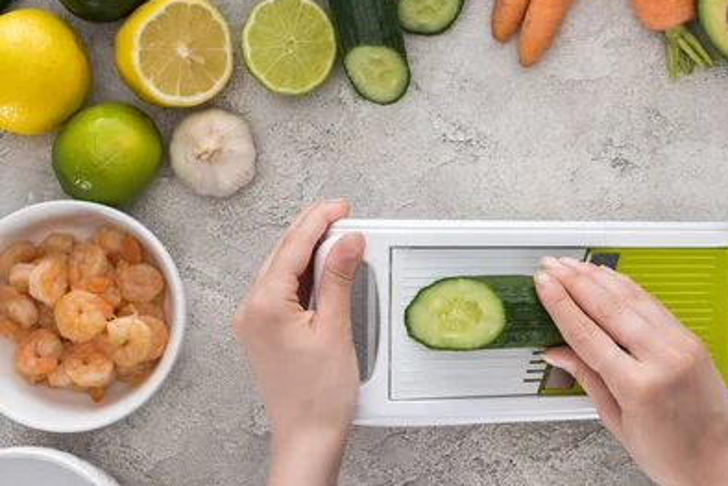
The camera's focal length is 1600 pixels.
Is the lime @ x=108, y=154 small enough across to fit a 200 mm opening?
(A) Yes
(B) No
(A)
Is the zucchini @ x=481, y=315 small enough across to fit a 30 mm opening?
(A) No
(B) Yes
(A)
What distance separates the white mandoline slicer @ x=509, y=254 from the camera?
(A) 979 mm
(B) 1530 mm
(A)
